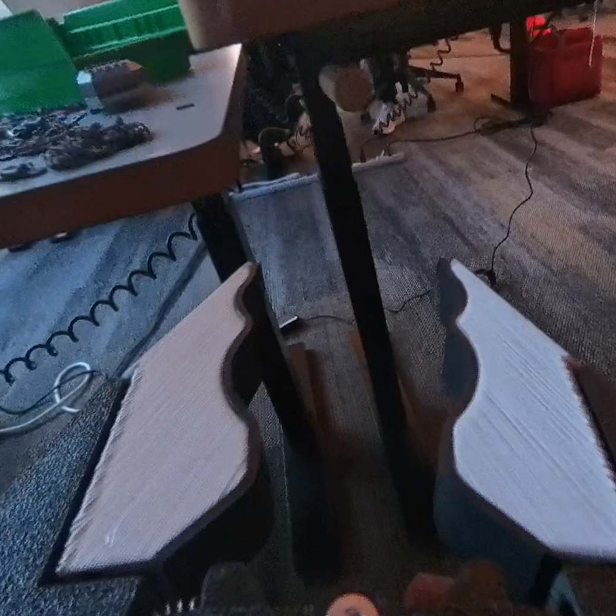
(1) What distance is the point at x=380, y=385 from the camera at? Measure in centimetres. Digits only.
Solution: 87.7
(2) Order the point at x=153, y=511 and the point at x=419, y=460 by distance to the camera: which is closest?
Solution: point at x=153, y=511
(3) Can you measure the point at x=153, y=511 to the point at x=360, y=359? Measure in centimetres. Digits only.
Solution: 106.5
